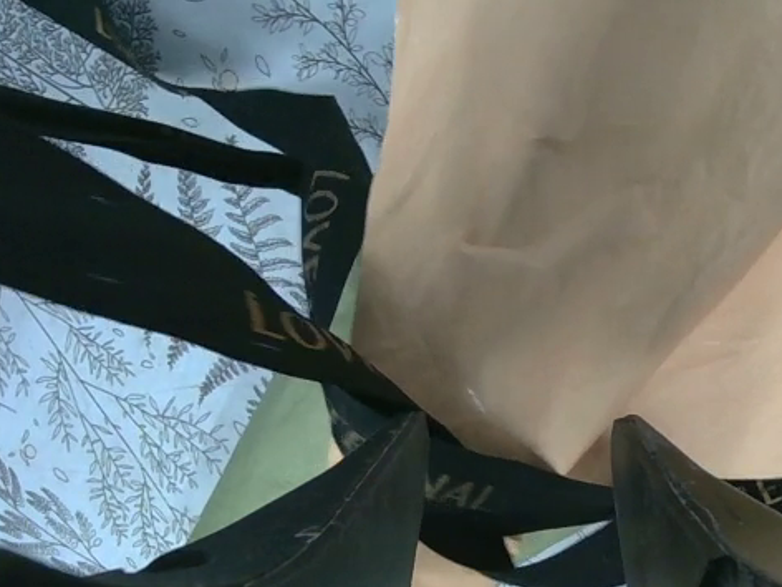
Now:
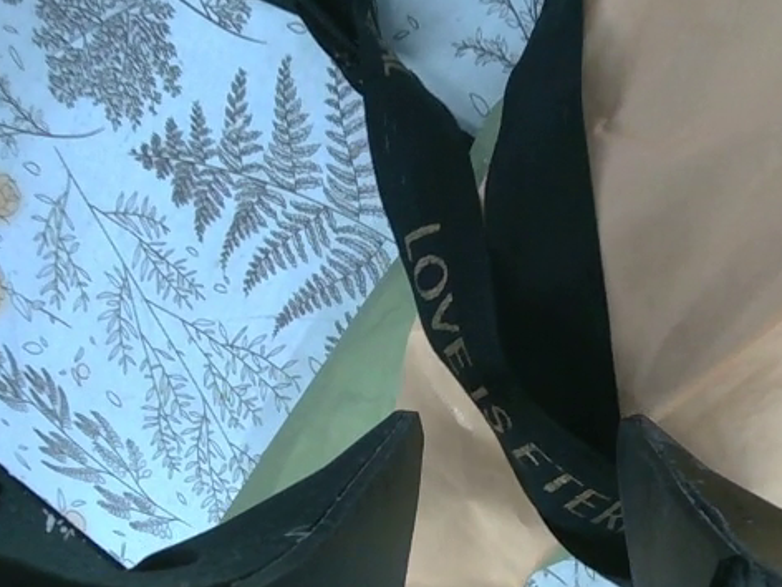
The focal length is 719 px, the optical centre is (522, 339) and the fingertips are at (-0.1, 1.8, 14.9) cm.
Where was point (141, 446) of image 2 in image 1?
[90, 517]
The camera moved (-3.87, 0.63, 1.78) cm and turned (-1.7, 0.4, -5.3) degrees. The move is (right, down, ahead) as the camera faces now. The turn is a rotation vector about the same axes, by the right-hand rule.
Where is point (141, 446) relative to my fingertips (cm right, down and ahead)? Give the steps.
In image 1: (90, 517)
Lens distortion: small
With the camera's turn undone = (90, 517) rotated by (1.7, -0.4, 5.3) degrees = (72, 455)
Parallax in x = 72 - 141 = -69 px
Pixels from centre = 72 - 522 = -450 px
Depth = (focal length × move right - pixels from centre × move ahead) / parallax = (719 × (-3.87) - (-450) × 1.78) / (-69) = (-2782.53 - (-801)) / (-69) = -1981.53 / (-69) = 28.7 cm
Right of the camera = (x - centre x) × depth / focal length = (141 - 522) × 28.7 / 719 = -15.2 cm
Down from the camera = (y - centre y) × depth / focal length = (446 - 339) × 28.7 / 719 = 4.3 cm
From the fingertips = (right, down, depth) - fingertips = (-15.2, 4.3, 28.7) - (-0.1, 1.8, 14.9) = (-15.1, 2.5, 13.8) cm
Between the fingers? no
